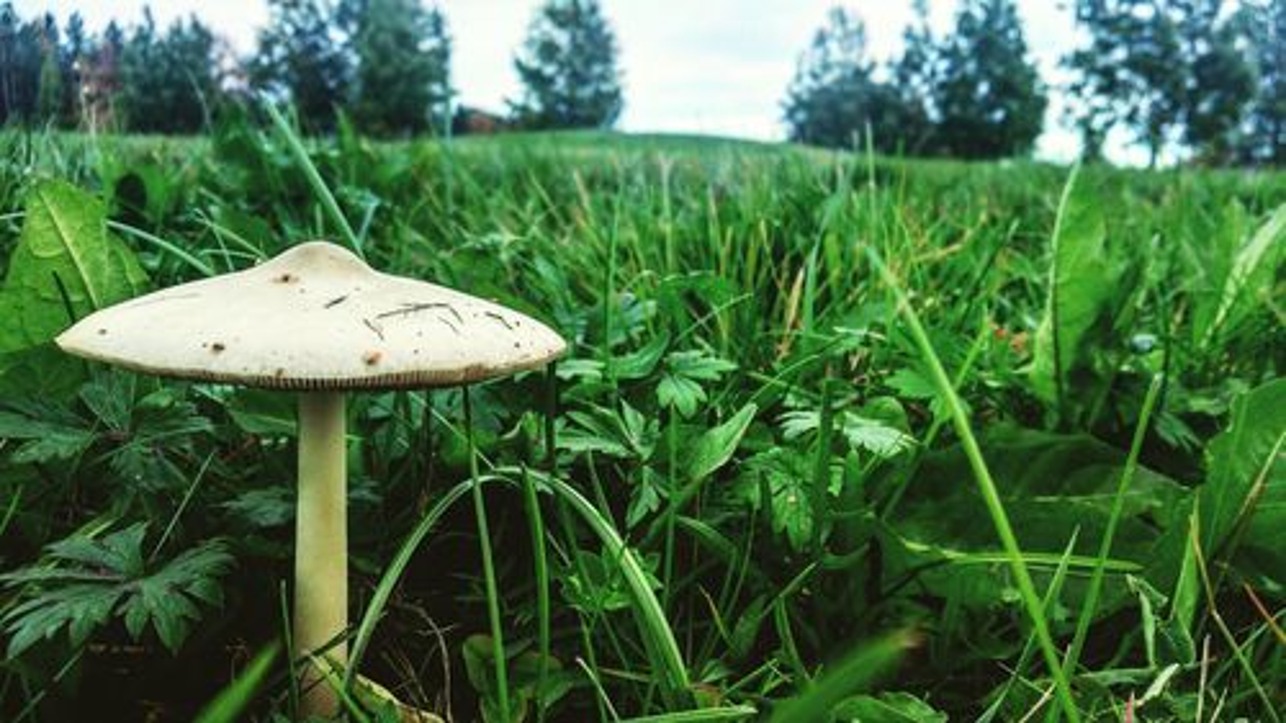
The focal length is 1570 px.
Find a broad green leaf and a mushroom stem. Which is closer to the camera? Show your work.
Broad green leaf: pixel (1073, 292), depth: about 49.4 cm
Mushroom stem: pixel (320, 549), depth: about 34.8 cm
Depths: 34.8 < 49.4
Closer to the camera: mushroom stem
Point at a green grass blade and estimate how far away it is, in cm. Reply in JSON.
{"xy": [986, 490], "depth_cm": 28.2}
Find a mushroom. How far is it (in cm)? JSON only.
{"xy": [320, 361], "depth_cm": 30.8}
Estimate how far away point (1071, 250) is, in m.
0.497
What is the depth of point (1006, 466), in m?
0.441
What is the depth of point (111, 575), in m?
0.340
